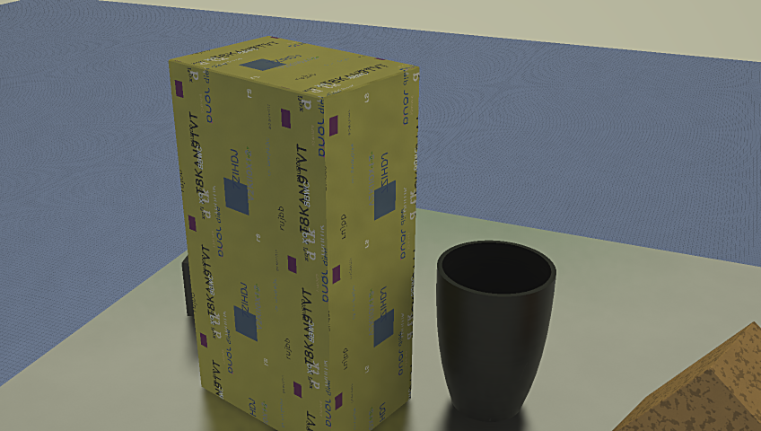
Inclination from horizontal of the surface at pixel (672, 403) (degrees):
90
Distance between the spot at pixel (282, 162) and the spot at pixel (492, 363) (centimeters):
17
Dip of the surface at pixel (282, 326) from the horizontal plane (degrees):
90
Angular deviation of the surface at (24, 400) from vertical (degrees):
90
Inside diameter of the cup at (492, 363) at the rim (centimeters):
7
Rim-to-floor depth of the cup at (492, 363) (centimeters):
9
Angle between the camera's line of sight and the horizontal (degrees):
25
